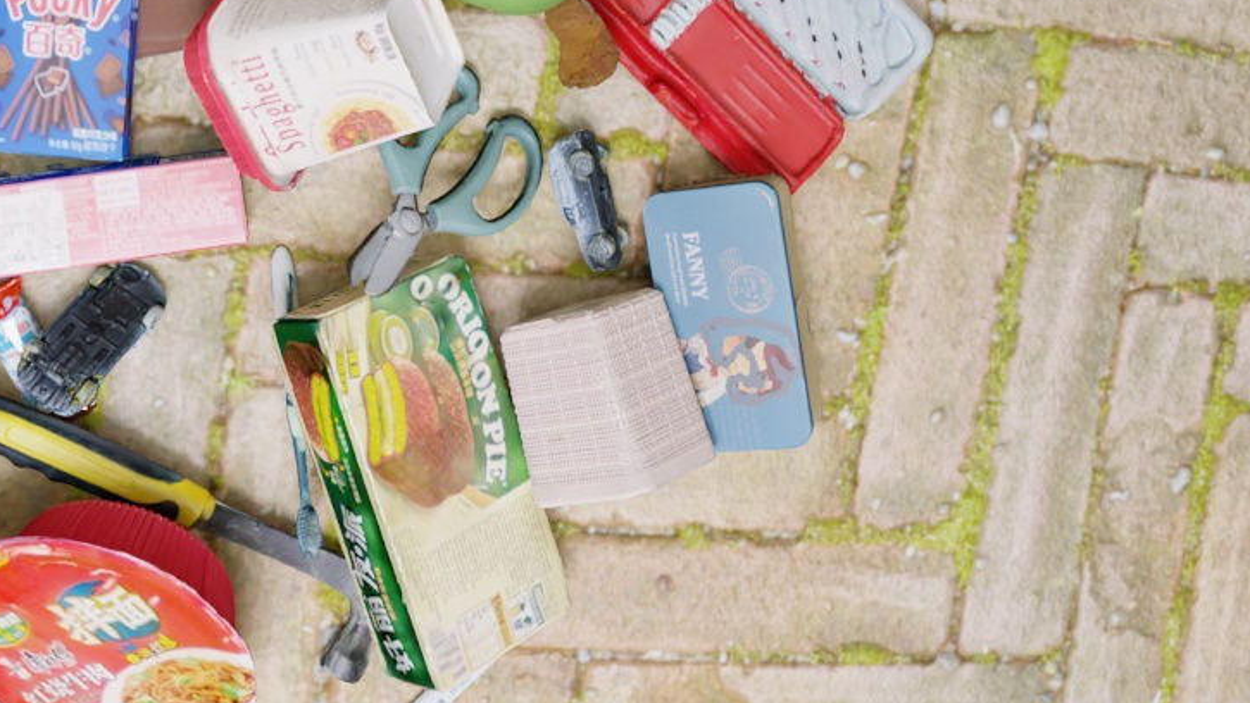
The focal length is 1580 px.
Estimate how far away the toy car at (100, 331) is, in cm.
94.8
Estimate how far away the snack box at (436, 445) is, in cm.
95.9
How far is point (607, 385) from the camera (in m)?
0.917
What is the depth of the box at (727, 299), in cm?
98.6
